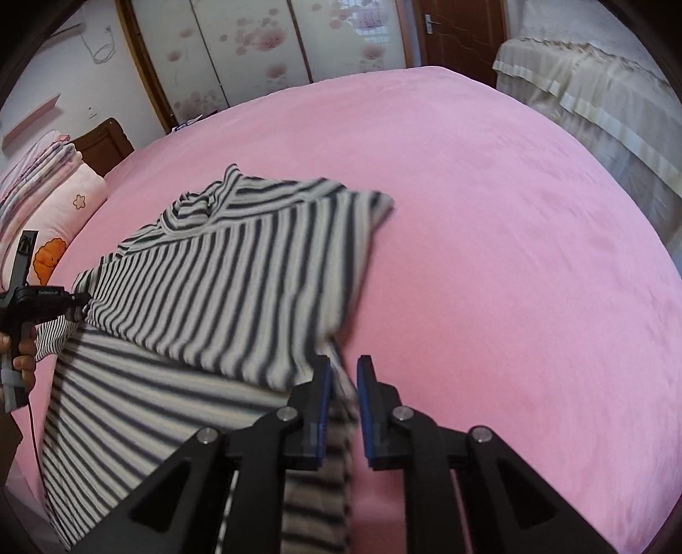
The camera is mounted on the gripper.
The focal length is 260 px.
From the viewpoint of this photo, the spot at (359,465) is 11 cm away.
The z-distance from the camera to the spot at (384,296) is 17 cm.
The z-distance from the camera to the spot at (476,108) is 36 cm.
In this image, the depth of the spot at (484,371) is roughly 13 cm.
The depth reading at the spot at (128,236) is 35 cm.
